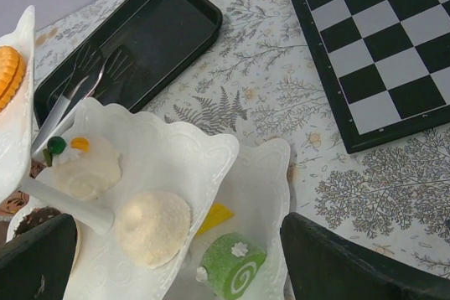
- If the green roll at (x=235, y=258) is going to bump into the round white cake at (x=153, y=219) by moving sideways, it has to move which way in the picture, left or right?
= left
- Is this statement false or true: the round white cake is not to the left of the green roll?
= false
